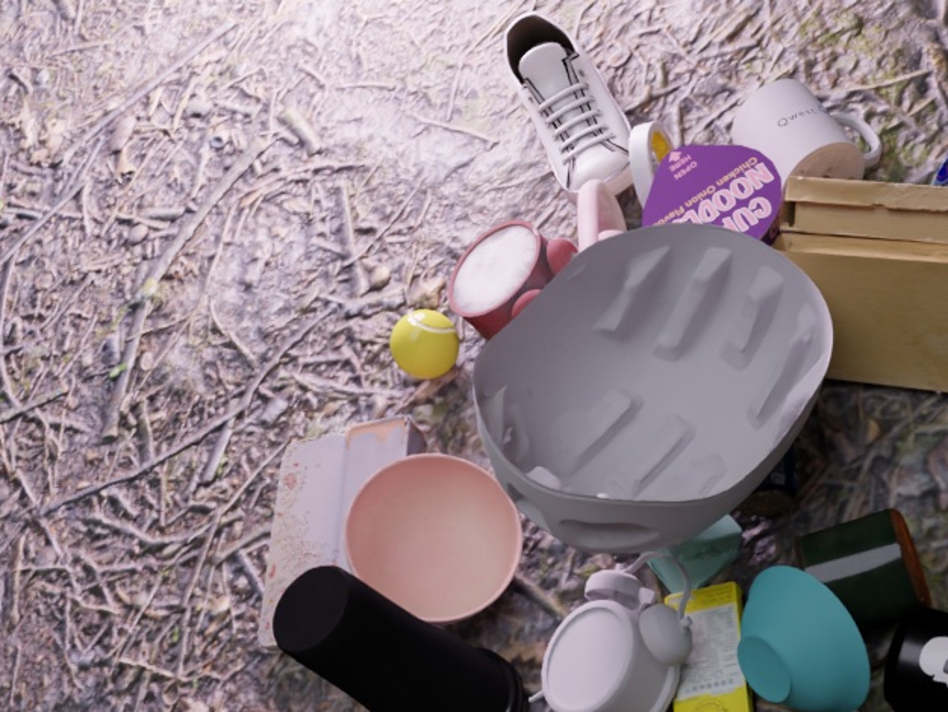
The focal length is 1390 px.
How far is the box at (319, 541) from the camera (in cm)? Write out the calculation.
Endpoints: (406, 417), (263, 645)
Physical size ≈ 24.6 cm
Size in pixels = √((406 - 263)² + (645 - 417)²) = 269 px
Distance = focal length × physical size / size in pixels = 1390 × 24.6 / 269 = 127.1 cm
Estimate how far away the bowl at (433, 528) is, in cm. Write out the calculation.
Endpoints: (344, 538), (523, 538)
Physical size ≈ 15.3 cm
Size in pixels = 523 - 344 = 179 px
Distance = focal length × physical size / size in pixels = 1390 × 15.3 / 179 = 118.8 cm
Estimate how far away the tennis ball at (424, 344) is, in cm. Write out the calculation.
Endpoints: (424, 308), (424, 380)
Physical size ≈ 6.8 cm
Size in pixels = 380 - 308 = 72 px
Distance = focal length × physical size / size in pixels = 1390 × 6.8 / 72 = 131.3 cm
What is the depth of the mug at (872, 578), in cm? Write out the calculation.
Endpoints: (798, 537), (883, 642)
Physical size ≈ 10.1 cm
Size in pixels = √((883 - 798)² + (642 - 537)²) = 135 px
Distance = focal length × physical size / size in pixels = 1390 × 10.1 / 135 = 104.0 cm
